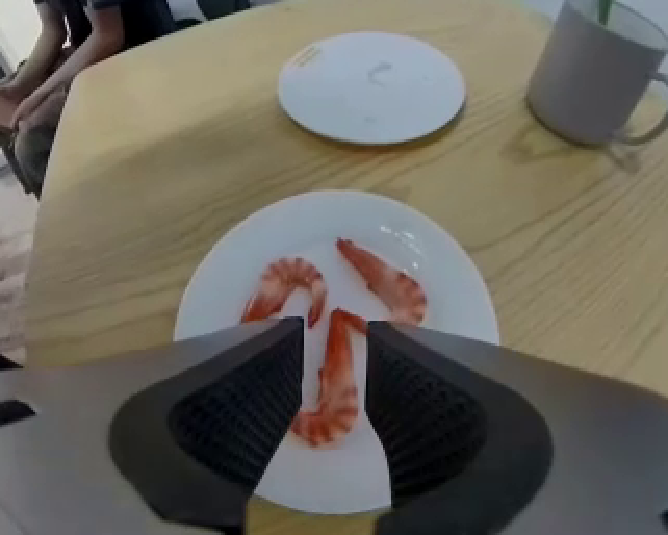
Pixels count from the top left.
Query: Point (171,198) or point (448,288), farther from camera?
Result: point (171,198)
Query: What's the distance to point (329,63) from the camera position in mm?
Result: 242 mm
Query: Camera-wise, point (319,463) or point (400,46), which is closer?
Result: point (319,463)
